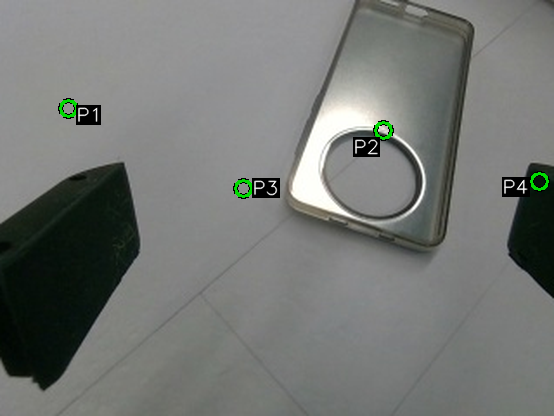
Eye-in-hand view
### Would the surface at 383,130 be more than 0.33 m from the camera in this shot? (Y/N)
N

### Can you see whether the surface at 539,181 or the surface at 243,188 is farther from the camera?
That's the surface at 243,188.

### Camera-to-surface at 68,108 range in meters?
I'd say 0.20 m.

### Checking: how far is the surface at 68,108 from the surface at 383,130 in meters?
Estimated: 0.17 m.

